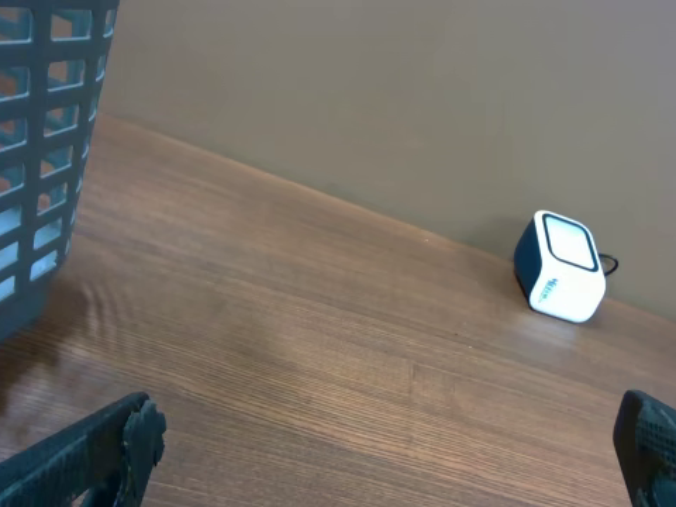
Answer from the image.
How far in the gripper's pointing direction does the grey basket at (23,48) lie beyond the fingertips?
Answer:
About 132 millimetres.
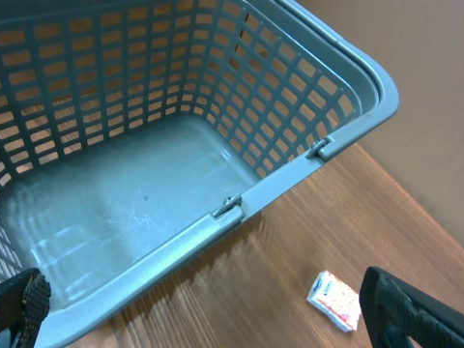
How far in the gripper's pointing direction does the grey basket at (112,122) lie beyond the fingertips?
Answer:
About 396 millimetres.
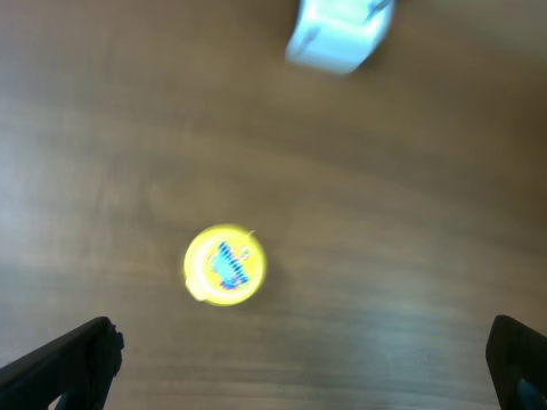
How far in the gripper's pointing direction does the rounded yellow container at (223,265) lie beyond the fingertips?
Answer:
About 145 millimetres.
